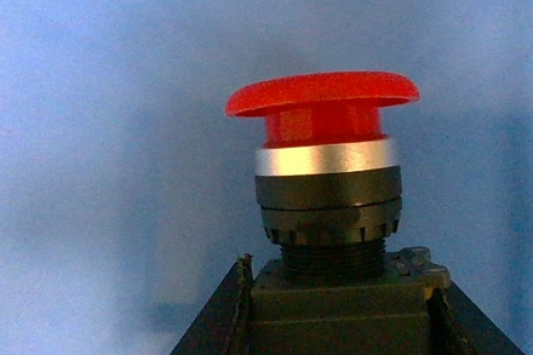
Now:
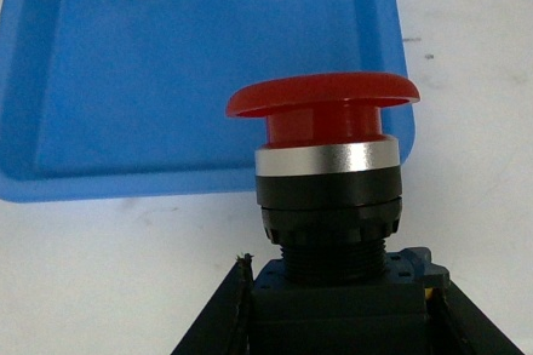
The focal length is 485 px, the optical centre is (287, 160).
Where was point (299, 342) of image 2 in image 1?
moved
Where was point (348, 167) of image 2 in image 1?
moved
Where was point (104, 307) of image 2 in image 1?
out of view
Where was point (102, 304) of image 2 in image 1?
out of view
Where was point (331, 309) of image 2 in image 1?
moved
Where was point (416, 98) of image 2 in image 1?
moved
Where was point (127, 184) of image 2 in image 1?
out of view
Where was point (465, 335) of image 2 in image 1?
on the gripper
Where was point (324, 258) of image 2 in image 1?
moved
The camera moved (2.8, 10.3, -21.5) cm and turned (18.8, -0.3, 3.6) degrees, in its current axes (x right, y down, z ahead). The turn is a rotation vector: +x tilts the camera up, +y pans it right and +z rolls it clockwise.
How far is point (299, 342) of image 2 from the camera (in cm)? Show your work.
Same point in image 1: it moved, so can't triangulate
Depth ≈ 8.3 cm
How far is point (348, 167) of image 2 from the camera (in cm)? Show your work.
Same point in image 1: it moved, so can't triangulate
Depth ≈ 8.6 cm
